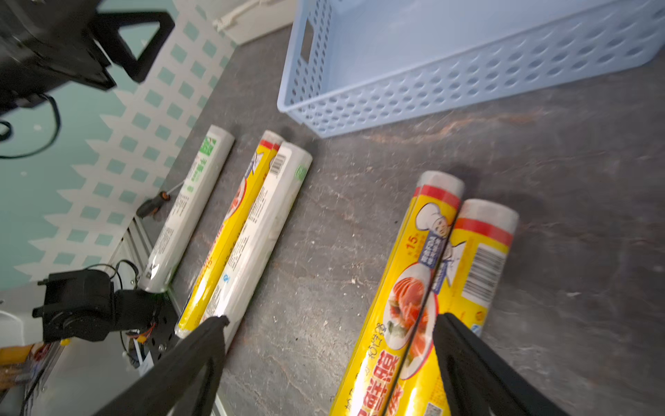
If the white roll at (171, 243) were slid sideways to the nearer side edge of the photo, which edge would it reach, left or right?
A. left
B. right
A
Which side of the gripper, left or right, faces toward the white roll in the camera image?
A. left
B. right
A
